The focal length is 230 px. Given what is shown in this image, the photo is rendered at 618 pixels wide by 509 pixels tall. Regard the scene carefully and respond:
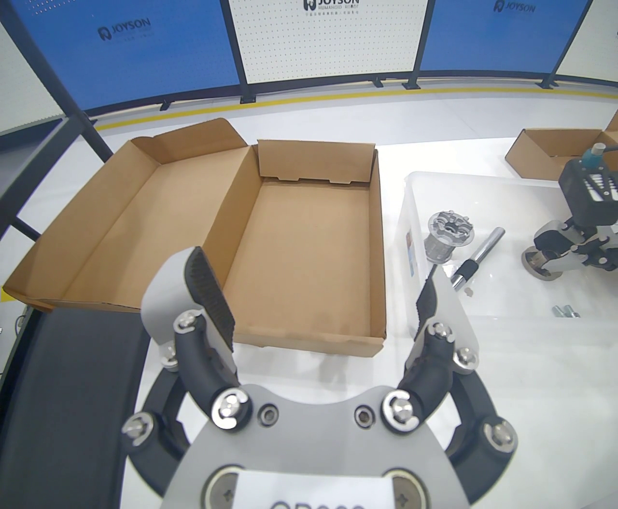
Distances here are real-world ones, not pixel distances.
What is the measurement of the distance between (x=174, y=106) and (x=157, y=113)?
13.6 cm

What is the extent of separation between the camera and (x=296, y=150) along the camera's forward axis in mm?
384

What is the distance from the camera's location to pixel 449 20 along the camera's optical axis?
140.1cm

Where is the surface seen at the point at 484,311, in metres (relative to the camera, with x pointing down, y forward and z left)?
(0.069, 0.287, -0.231)

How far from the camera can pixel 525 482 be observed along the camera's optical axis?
0.19m

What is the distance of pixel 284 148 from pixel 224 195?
0.14m

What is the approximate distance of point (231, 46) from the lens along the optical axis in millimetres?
1358

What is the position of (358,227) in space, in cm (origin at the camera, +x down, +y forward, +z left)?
(-4.7, 37.1, -8.8)

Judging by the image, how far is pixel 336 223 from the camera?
0.38 m

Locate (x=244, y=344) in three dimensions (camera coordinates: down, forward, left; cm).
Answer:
(10.8, 28.3, 7.4)

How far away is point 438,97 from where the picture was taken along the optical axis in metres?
1.62

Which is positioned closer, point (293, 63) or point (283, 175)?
point (283, 175)

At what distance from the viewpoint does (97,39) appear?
1.17 meters

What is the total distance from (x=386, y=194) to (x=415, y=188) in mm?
88

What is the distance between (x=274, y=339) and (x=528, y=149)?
53.5cm

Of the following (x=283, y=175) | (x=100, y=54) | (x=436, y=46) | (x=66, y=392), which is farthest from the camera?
(x=436, y=46)

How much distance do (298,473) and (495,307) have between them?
34.4 centimetres

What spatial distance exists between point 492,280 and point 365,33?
186.3 centimetres

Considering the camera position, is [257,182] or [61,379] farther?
[257,182]

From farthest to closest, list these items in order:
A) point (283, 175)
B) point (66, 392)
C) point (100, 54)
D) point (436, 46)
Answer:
point (436, 46) > point (100, 54) > point (283, 175) > point (66, 392)

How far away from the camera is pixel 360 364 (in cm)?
26.4

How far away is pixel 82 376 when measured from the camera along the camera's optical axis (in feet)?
0.88

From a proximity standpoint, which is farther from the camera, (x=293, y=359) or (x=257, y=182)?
(x=257, y=182)
